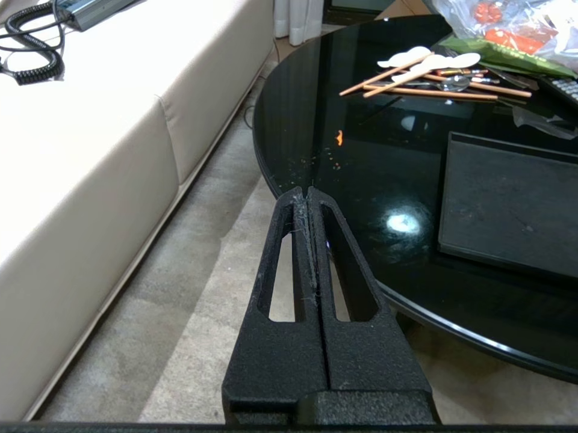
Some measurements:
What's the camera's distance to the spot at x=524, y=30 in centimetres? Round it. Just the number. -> 86
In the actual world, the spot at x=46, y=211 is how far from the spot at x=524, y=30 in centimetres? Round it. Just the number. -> 99
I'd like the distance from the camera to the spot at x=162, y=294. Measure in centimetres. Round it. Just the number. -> 96
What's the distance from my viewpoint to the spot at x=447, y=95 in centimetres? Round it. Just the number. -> 76
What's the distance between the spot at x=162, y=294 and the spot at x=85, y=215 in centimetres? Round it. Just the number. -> 36
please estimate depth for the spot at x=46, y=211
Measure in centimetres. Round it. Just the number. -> 58
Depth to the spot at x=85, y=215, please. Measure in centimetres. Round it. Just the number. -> 66
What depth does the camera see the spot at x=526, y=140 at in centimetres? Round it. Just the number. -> 66
